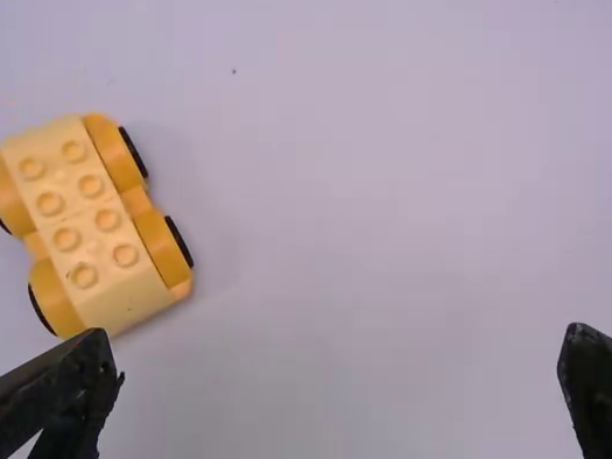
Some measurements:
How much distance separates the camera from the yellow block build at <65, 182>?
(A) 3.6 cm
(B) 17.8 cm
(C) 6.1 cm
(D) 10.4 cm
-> (B) 17.8 cm
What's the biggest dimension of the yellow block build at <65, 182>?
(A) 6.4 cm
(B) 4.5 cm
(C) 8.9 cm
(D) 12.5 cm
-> (C) 8.9 cm
